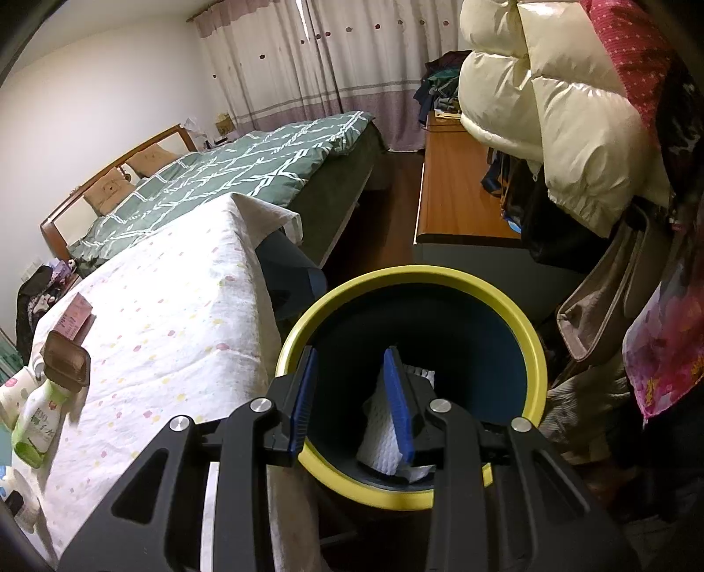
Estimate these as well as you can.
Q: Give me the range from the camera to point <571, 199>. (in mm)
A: 168
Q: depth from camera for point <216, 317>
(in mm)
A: 215
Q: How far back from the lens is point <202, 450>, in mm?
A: 62
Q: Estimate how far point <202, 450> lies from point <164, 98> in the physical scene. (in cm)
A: 346.3
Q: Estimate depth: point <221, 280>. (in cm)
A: 25.0
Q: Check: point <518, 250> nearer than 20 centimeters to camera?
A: nope
